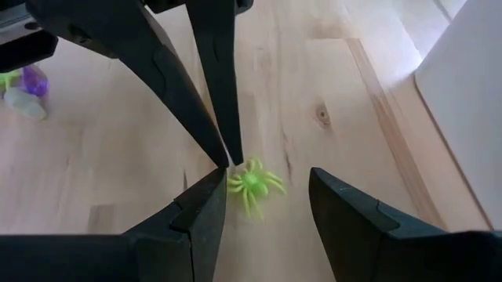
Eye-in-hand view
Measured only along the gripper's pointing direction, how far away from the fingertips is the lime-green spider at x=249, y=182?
19 millimeters.
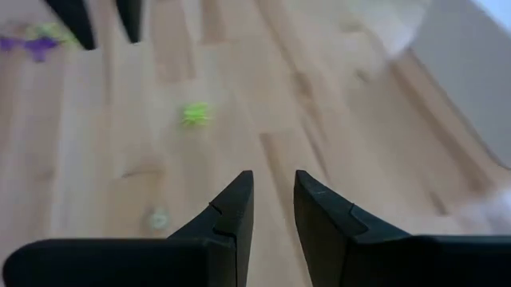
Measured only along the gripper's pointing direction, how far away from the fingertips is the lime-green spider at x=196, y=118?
141 millimeters.
